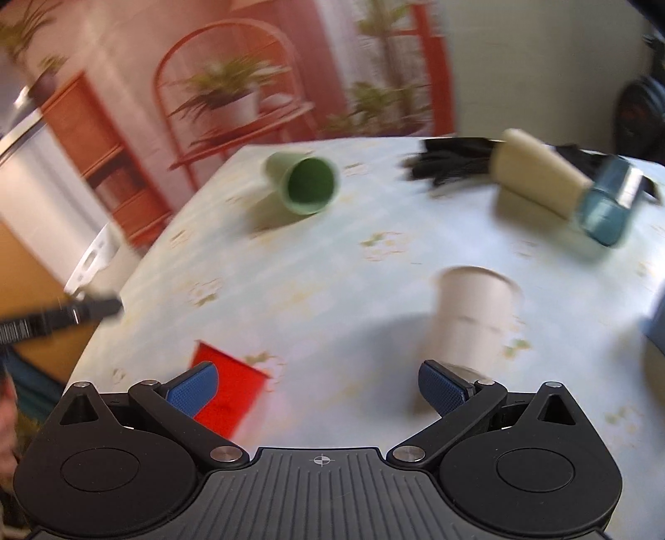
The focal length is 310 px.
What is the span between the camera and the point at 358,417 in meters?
0.21

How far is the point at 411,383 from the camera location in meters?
0.22

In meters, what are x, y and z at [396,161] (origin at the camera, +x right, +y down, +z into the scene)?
(0.106, -0.179, 0.397)

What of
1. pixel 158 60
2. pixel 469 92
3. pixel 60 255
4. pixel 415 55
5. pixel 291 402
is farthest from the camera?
pixel 469 92

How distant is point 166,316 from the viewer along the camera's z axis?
0.34 meters

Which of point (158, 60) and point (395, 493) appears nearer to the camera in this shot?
point (395, 493)

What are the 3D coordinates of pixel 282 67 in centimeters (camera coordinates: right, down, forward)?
(-10.8, -62.0, 69.8)

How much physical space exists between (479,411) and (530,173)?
11.89 inches

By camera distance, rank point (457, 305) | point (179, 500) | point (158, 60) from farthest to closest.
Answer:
point (158, 60)
point (457, 305)
point (179, 500)

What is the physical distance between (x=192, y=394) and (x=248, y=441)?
0.14m

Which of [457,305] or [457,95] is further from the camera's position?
[457,95]

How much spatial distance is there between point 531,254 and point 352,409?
0.22 meters

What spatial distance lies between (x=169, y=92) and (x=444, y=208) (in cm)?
78.5

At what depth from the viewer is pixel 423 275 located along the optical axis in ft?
0.89

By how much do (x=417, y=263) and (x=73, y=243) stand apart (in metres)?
1.25

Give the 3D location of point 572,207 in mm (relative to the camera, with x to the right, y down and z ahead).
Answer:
(259, -85, 233)

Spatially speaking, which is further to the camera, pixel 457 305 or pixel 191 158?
pixel 191 158

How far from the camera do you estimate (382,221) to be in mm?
330

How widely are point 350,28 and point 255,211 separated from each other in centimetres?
69.5

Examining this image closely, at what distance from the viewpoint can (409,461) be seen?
55mm

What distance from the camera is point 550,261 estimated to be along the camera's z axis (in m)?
0.23

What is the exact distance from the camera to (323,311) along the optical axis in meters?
0.28

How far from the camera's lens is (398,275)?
280 millimetres
